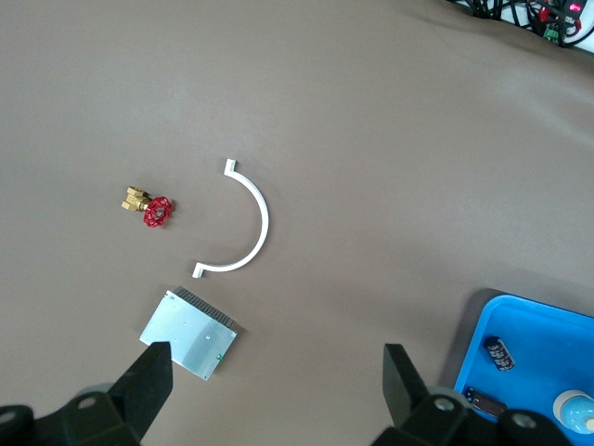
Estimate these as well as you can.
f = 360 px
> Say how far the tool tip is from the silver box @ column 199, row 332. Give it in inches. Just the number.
17.6
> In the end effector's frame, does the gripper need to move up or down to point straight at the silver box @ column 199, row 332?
down
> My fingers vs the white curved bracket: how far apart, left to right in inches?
3.9 to the left
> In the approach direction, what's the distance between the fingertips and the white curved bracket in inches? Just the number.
16.0
